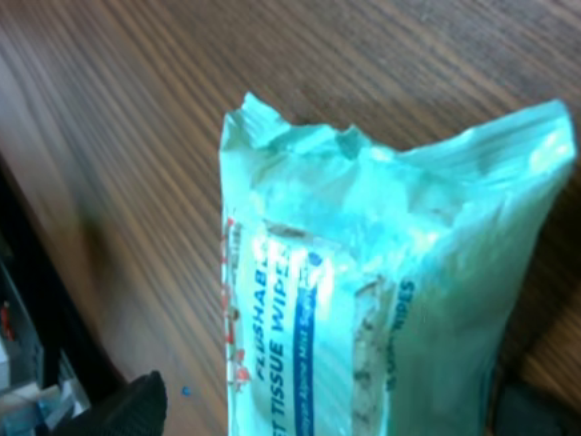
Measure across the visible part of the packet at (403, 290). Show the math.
Physical size ≈ 5.7 cm
Endpoints: (223, 286), (516, 293)
Size in the image = sqrt((516 - 223)^2 + (293 - 286)^2) = 293 px
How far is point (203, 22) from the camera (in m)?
0.137
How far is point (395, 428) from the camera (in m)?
0.078
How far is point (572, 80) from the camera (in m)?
0.075
